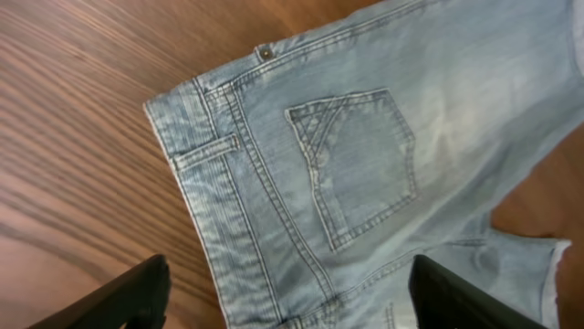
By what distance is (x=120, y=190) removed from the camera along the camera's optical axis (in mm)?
216

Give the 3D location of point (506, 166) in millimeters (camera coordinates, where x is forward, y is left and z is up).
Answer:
(377, -275, -2)

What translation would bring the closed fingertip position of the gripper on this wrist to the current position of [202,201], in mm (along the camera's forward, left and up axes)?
(144, 72, 4)

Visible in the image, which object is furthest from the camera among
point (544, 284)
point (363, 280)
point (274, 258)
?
point (544, 284)

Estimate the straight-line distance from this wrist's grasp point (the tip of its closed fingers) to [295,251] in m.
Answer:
0.188

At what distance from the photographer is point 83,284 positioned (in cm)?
21.8

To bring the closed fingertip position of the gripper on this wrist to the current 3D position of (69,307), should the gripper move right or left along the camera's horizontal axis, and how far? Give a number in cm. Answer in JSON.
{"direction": "left", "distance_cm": 4.6}

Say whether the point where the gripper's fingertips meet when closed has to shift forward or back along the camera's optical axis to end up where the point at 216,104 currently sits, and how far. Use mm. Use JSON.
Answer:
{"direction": "forward", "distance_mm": 134}

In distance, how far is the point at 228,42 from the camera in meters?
0.224

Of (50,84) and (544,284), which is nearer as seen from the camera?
(50,84)

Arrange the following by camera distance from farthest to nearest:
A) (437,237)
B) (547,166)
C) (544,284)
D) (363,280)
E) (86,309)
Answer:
(544,284), (547,166), (437,237), (363,280), (86,309)

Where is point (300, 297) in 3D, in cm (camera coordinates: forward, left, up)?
(28.4, -0.8, -12.7)

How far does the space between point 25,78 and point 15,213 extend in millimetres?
89

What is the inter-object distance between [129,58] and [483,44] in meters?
0.356

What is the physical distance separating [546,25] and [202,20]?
41.0 cm

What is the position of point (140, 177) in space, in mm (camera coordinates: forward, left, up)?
(219, 113, -9)

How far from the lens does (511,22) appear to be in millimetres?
338

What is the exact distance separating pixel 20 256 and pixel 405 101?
1.120 feet

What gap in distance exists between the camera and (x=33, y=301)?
208 millimetres

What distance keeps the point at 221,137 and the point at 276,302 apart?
0.160 meters

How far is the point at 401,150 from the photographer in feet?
1.008

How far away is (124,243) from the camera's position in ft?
0.734

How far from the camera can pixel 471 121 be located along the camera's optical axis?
1.113 feet

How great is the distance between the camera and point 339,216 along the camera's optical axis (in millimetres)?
290

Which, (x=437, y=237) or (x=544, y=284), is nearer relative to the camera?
(x=437, y=237)

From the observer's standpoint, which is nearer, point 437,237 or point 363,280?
point 363,280

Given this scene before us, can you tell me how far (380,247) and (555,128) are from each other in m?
0.312
